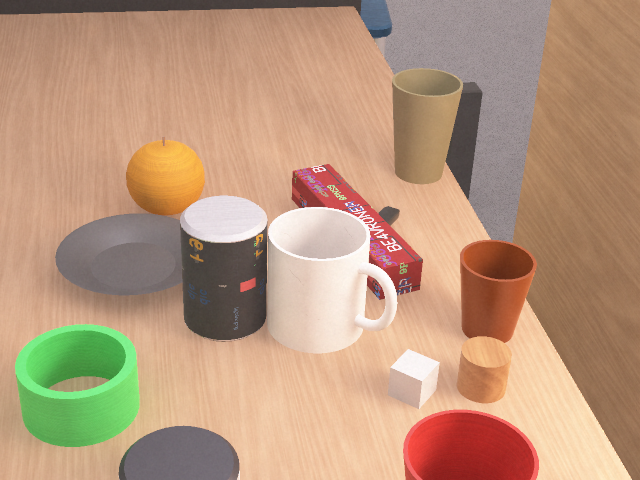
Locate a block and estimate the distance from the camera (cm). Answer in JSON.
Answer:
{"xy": [413, 378], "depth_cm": 82.6}

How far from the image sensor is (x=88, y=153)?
119.3 cm

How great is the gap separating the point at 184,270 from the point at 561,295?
1030 millimetres

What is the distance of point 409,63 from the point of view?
3.468 m

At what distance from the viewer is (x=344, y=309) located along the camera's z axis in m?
0.878

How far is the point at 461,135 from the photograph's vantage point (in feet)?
8.277

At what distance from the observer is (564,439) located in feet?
2.671

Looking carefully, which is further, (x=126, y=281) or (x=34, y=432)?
(x=126, y=281)

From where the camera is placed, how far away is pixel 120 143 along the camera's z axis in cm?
121.7

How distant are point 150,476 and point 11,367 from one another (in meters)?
0.212

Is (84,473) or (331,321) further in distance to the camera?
(331,321)

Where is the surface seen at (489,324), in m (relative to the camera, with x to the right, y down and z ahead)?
(0.148, 0.074, 0.898)

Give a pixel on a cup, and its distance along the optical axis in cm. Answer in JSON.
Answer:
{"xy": [423, 122], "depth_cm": 111.0}

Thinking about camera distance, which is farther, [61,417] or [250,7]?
[250,7]

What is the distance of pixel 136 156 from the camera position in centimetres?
105.1

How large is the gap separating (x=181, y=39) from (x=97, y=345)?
0.766m

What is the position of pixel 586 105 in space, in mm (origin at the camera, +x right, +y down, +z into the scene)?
(419, -212, 1619)

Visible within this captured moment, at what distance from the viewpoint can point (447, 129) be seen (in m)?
1.126

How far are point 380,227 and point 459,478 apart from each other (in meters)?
0.338
